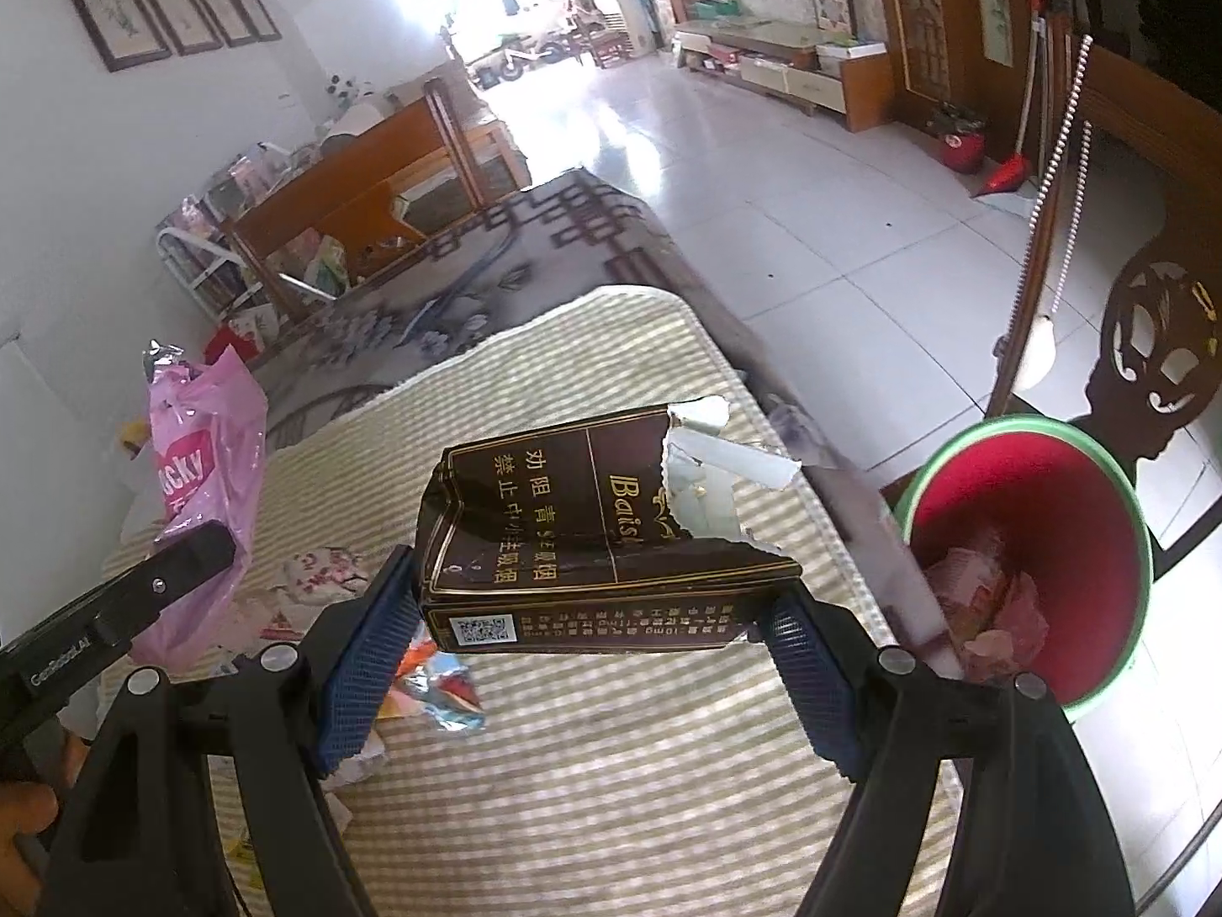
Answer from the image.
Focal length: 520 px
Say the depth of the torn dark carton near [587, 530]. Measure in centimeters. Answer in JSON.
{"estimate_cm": 10.5}
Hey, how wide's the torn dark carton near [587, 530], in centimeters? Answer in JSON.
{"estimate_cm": 4.9}
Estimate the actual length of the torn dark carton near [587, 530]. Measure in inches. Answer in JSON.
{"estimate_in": 2.7}
